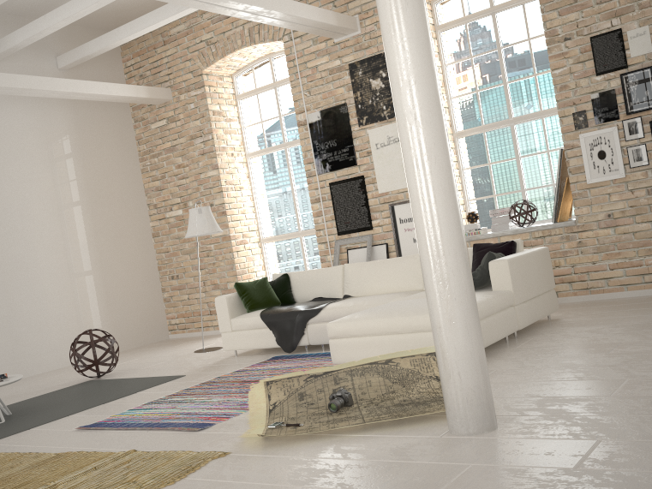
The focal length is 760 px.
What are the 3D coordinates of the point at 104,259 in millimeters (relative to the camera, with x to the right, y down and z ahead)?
(-3169, 221, 10735)

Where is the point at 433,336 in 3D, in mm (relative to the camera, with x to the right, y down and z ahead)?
(537, 460, 3879)

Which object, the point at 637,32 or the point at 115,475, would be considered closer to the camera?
the point at 115,475

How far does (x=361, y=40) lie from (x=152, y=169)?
396cm

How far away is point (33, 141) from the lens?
10005 mm

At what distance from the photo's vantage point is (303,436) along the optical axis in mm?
4271

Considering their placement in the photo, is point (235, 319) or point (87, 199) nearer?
point (235, 319)

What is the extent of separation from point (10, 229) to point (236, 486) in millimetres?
7137

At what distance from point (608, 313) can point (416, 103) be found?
4116 mm

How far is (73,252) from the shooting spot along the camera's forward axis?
33.8ft

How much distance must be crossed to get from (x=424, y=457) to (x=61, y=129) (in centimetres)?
843

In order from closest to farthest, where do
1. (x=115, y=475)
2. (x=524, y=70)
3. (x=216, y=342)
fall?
1. (x=115, y=475)
2. (x=524, y=70)
3. (x=216, y=342)

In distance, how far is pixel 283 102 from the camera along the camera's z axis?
1085 cm

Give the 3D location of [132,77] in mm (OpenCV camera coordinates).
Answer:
(-2952, -2548, 11489)

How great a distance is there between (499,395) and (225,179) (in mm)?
6943

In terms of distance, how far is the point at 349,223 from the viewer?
9609 millimetres

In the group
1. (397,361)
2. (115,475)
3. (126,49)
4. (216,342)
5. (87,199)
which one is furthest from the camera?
(126,49)

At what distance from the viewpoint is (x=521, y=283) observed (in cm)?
655

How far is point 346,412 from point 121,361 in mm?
5488

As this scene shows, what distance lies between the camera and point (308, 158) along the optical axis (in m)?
9.89

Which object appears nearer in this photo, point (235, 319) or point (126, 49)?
point (235, 319)

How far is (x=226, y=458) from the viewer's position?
4.04 meters

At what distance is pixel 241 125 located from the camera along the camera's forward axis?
11.2 meters
